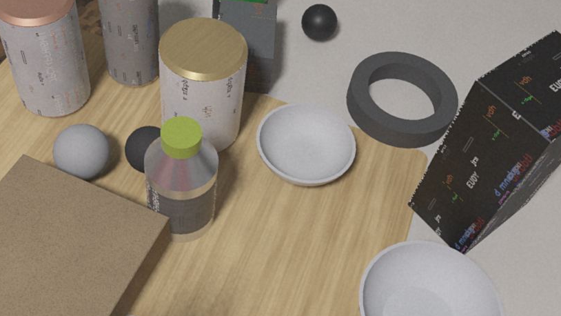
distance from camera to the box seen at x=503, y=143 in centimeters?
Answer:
45.6 cm
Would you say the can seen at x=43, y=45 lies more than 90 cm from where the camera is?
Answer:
no
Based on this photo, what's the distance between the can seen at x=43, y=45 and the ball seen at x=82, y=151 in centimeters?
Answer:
9.3 cm
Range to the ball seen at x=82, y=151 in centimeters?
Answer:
52.2 cm
